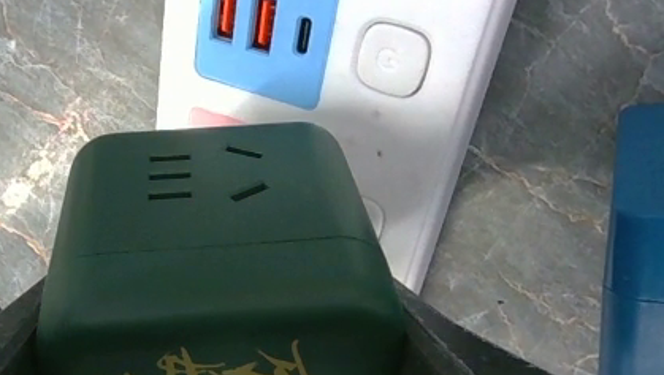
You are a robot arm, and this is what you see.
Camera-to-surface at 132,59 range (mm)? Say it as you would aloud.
Two hundred eleven millimetres.
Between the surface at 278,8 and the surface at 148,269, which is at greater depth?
The surface at 278,8.
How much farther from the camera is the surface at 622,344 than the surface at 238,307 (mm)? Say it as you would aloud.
Twenty-nine millimetres.
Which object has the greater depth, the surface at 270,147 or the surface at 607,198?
The surface at 607,198.
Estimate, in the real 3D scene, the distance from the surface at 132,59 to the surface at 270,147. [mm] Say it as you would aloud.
One hundred millimetres.
